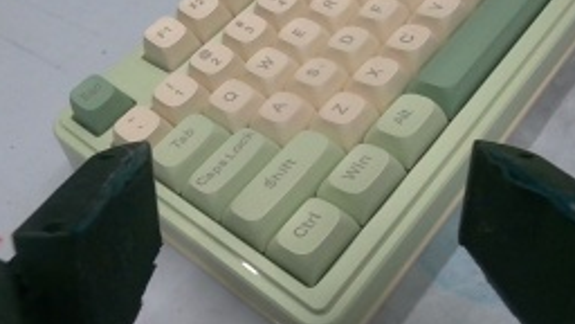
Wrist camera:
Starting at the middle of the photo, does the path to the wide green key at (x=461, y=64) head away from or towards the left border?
away from
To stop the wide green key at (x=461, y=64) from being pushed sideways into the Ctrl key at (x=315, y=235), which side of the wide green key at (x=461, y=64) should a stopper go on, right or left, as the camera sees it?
left
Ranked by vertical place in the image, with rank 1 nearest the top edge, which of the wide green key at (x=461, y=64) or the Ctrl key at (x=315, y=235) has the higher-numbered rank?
the Ctrl key
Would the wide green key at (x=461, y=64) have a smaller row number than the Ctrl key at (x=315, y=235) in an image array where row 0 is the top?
yes
